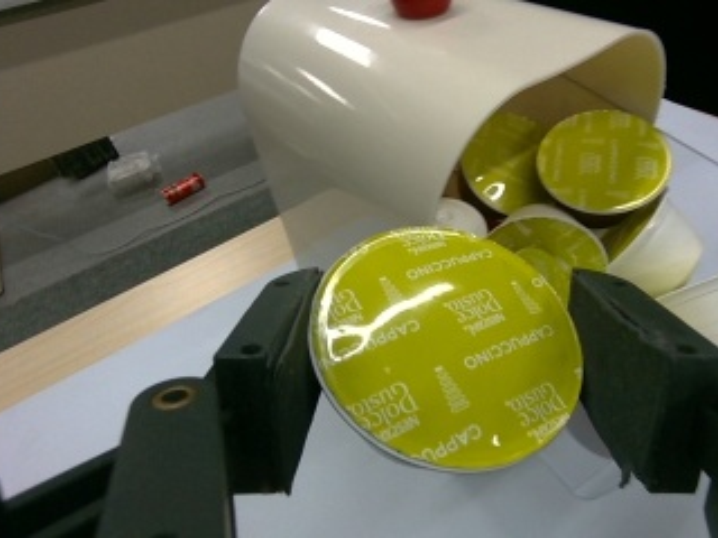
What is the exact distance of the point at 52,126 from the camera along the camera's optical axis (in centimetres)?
142.1

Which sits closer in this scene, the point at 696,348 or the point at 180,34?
the point at 696,348

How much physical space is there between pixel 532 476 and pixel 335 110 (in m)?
0.217

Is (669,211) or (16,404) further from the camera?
(16,404)

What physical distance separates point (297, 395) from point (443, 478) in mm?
217

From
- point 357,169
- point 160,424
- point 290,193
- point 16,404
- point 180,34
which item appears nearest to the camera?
point 160,424

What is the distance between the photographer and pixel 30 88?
1350mm

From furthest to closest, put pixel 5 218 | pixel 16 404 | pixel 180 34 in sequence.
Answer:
pixel 5 218, pixel 180 34, pixel 16 404

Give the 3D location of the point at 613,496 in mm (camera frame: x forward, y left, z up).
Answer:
(245, -135, -121)

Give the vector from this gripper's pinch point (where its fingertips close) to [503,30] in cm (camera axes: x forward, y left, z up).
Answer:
(5.4, -3.0, 9.2)

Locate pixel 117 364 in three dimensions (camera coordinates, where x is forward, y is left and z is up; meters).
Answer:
(0.375, 0.175, -0.070)

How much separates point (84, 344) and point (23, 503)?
15.94 inches

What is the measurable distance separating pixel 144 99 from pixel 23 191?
883mm

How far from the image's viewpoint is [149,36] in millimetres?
1398

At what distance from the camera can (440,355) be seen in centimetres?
8.8

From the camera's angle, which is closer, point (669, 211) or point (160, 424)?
point (160, 424)

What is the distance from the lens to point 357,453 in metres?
0.289

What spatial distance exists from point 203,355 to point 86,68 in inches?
52.25

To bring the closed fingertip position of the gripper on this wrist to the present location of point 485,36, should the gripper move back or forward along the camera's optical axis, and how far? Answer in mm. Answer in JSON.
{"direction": "forward", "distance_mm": 53}

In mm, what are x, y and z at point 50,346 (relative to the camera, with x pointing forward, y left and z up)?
(428, 254, -64)

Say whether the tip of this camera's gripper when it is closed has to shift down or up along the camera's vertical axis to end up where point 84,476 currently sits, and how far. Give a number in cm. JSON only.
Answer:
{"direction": "down", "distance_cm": 2.0}

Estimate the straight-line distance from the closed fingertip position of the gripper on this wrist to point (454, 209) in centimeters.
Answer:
10.5

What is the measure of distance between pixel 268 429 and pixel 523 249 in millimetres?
139

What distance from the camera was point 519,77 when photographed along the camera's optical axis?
5.60 inches

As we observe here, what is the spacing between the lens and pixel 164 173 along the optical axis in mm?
1950

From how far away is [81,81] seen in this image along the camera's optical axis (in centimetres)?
139.0

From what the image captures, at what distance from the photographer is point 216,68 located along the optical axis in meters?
1.521
